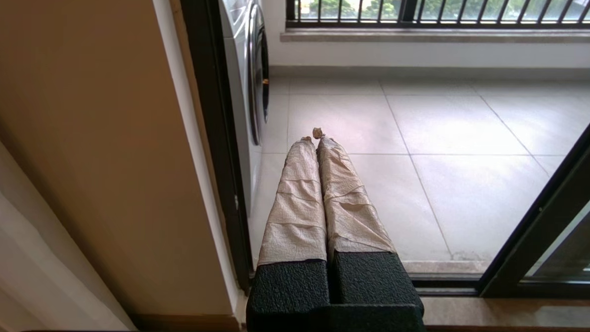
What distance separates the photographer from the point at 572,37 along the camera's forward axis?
6.174 feet

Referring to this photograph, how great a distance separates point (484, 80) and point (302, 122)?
3.672 feet

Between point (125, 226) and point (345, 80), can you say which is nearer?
point (125, 226)

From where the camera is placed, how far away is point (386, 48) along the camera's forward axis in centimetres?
194.7

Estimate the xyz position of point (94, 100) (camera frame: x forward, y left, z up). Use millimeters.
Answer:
(470, 299, 97)

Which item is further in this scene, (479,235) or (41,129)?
(479,235)

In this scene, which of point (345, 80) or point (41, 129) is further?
point (345, 80)

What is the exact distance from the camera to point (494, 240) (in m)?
1.15

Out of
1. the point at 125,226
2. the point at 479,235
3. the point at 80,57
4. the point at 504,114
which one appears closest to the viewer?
the point at 80,57

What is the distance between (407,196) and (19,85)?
1220 millimetres

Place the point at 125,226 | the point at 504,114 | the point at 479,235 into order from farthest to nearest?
the point at 504,114 → the point at 479,235 → the point at 125,226

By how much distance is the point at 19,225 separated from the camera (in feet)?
1.62

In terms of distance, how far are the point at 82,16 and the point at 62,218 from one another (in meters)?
0.42

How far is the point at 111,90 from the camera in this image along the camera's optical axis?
46.2cm

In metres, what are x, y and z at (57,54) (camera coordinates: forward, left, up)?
(0.422, 0.320, 0.150)

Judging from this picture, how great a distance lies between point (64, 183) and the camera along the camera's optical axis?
1.870ft

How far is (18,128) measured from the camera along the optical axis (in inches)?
19.23

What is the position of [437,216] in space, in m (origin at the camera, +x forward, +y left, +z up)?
(1.234, -0.540, -0.191)

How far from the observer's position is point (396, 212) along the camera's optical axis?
124.3 centimetres

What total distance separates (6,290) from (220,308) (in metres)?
0.52

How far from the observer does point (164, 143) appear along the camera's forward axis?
532mm

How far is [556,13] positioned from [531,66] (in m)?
0.32

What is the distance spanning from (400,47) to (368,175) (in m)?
0.99
